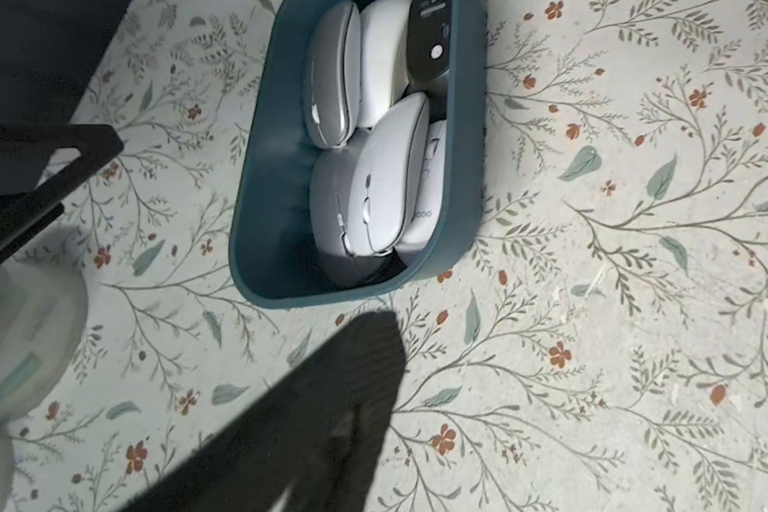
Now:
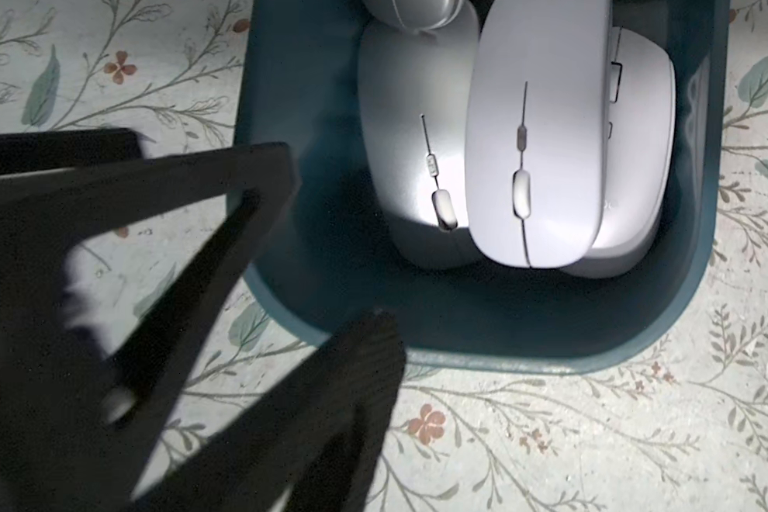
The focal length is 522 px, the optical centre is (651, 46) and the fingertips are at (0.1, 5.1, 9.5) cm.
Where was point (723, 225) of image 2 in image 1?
[637, 284]
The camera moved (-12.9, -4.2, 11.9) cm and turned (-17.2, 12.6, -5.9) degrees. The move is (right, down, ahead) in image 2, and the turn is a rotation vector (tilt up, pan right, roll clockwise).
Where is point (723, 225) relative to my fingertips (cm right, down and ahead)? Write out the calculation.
Same point in image 1: (637, 284)
Lens distortion: small
Corrected for the turn = (637, 284) rotated by (17.2, -12.6, 5.9) degrees = (509, 109)
Parallax in x = 509 − 723 = -214 px
Pixels from centre = 509 − 651 = -142 px
Depth = (focal length × move right − pixels from centre × move ahead) ÷ parallax = (522 × (-12.9) − (-142) × 11.9) ÷ (-214) = (-6733.8 − (-1689.8)) ÷ (-214) = -5044 ÷ (-214) = 23.6 cm
Right of the camera ≈ 3.2 cm
Down from the camera ≈ 7.5 cm
From the fingertips = (right, down, depth) − fingertips = (3.2, 7.5, 23.6) − (0.1, 5.1, 9.5) = (3.1, 2.4, 14.1) cm
Between the fingers? no
